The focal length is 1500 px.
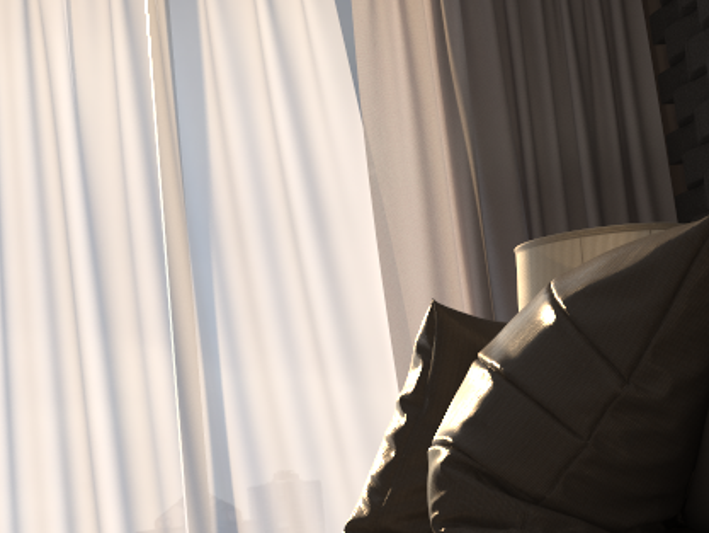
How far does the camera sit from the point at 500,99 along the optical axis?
4.76 meters

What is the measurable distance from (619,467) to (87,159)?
296 cm

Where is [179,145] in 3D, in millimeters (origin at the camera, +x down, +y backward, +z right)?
(-376, -4648, -543)

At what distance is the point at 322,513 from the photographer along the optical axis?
4542 mm

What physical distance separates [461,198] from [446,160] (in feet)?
0.60

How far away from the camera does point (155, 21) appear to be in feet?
15.2

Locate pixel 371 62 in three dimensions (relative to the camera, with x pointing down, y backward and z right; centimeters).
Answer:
(-65, -474, 6)

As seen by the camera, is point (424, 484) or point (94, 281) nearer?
point (424, 484)

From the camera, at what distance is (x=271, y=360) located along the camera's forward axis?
4.59 meters

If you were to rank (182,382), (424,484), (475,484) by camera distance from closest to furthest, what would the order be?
(475,484)
(424,484)
(182,382)

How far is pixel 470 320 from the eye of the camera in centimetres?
228

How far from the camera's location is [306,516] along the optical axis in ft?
14.9

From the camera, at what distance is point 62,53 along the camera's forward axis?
4639 mm

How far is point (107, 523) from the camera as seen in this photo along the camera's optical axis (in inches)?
176

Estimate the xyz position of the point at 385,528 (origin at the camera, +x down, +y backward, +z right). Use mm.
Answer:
(413, -2396, 49)

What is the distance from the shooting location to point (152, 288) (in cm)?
458

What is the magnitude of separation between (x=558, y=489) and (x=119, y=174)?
290 centimetres

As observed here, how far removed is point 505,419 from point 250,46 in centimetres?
297

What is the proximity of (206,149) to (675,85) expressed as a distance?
1.48 m

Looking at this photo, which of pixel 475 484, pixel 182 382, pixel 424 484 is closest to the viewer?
pixel 475 484

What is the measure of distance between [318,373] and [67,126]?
1.08 metres

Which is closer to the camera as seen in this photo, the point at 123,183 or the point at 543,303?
the point at 543,303

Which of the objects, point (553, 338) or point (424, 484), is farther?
point (424, 484)
